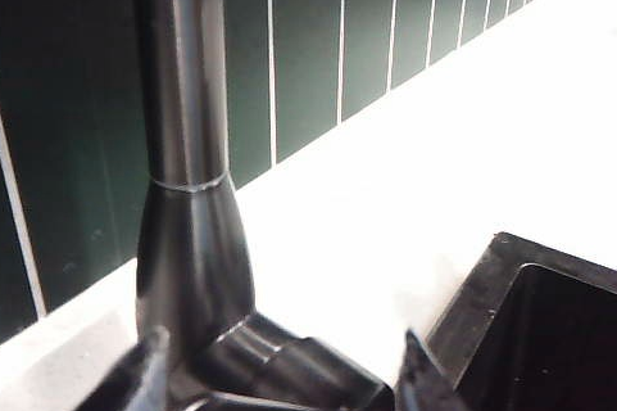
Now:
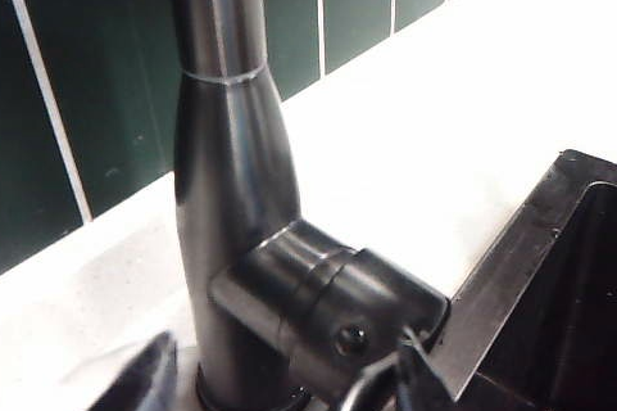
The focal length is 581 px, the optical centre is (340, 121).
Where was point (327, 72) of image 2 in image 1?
[278, 161]
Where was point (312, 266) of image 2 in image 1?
[266, 359]
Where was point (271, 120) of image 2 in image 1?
[231, 222]
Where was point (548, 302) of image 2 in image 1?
[488, 382]
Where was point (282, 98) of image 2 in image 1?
[238, 192]
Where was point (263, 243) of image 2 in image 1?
[220, 337]
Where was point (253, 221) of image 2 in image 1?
[211, 316]
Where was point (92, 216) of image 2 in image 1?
[47, 311]
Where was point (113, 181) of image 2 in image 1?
[69, 276]
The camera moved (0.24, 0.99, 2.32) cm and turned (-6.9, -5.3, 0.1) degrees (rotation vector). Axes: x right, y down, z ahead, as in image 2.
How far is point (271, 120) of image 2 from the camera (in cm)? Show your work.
Same point in image 1: (231, 222)
Lens distortion: small
Without the rotation = (231, 222) rotated by (6.9, 5.3, -0.1) degrees = (287, 150)
Disparity in y = 150 - 120 = 30 px
Pixels from centre = 150 - 121 = 29 px
Depth = (focal length · move down - pixels from centre · move ahead) / disparity = (581 · 0.99 - 29 · 2.32) / 30 = (575.19 - 67.28) / 30 = 507.91 / 30 = 16.9 cm
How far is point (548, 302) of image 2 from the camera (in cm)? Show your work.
Same point in image 1: (488, 382)
Lens distortion: small
Without the rotation = (488, 382) rotated by (6.9, 5.3, -0.1) degrees = (539, 307)
Disparity in x = 539 - 548 = -9 px, too small to triangulate
Depth by eye ≈ 33.3 cm
